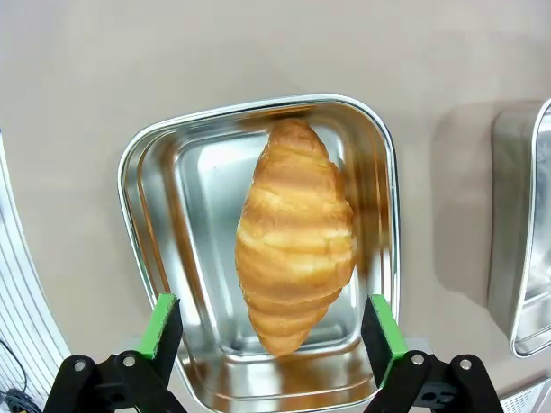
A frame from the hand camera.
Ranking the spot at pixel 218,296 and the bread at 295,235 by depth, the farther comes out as the spot at pixel 218,296.
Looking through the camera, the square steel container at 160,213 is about 6.8 inches away.
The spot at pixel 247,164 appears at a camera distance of 7.5 inches.
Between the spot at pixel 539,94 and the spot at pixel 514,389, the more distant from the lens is the spot at pixel 514,389.
